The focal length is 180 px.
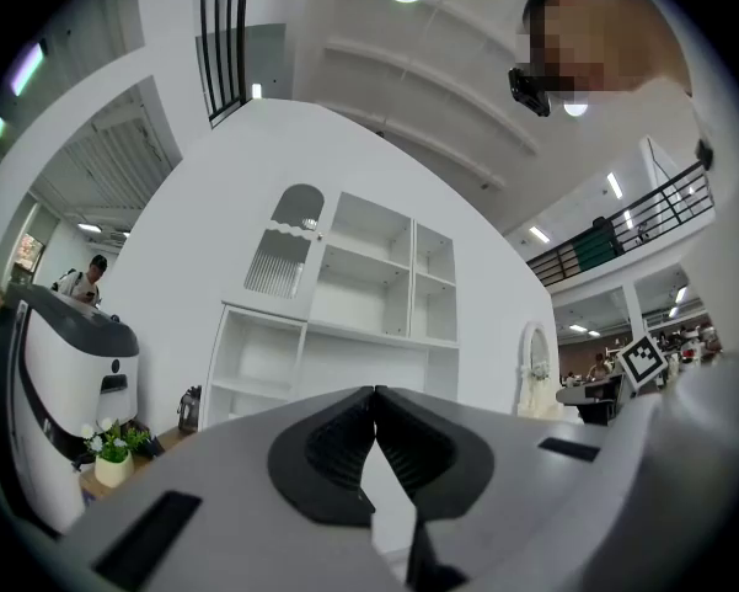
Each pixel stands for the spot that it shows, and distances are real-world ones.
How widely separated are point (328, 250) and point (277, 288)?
277 millimetres

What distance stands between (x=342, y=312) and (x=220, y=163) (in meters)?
1.407

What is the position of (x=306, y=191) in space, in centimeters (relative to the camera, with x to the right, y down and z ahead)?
(-28.0, -46.7, 74.3)

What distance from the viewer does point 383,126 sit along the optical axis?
3.432 metres

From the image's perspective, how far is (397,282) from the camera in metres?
0.912

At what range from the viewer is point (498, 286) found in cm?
139.6

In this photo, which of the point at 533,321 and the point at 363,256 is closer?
the point at 363,256

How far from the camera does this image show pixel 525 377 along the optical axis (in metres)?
1.146

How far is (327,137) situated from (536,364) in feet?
8.623

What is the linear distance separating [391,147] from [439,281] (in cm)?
162.3

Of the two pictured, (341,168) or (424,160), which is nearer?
(341,168)

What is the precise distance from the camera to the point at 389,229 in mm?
1041

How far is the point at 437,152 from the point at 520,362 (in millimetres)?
5005

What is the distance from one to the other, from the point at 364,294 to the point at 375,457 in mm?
773

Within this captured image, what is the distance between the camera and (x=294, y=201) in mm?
709

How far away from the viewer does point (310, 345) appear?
2.834ft

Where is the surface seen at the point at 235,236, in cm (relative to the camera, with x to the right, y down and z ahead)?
(-73.7, -32.6, 87.1)

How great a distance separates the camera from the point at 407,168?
1.527 meters

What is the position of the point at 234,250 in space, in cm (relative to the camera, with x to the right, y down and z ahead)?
(-72.0, -24.4, 85.0)

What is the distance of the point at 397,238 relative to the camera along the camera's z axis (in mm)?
1052

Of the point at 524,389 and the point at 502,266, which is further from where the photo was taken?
the point at 502,266

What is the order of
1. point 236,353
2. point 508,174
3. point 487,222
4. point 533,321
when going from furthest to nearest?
point 508,174 → point 487,222 → point 533,321 → point 236,353

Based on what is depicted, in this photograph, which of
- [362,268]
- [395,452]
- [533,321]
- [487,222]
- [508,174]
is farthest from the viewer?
[508,174]
